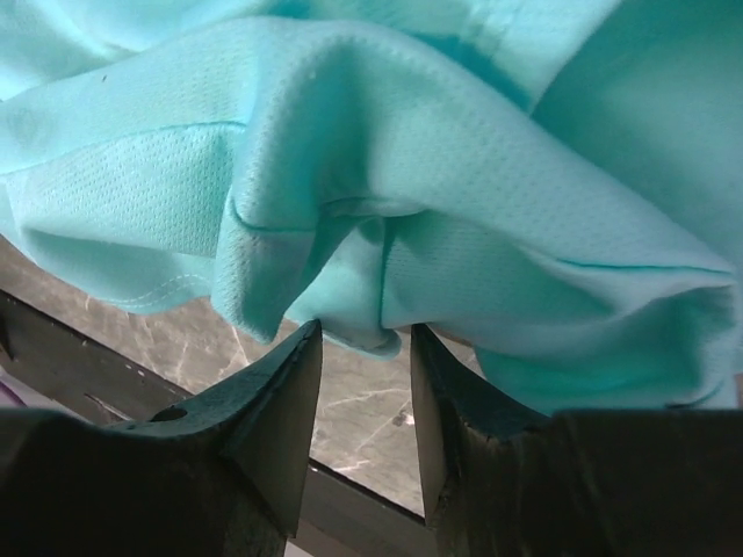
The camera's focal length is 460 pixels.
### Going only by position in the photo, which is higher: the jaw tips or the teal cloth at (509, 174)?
the teal cloth at (509, 174)

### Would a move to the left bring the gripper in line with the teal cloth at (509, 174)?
no

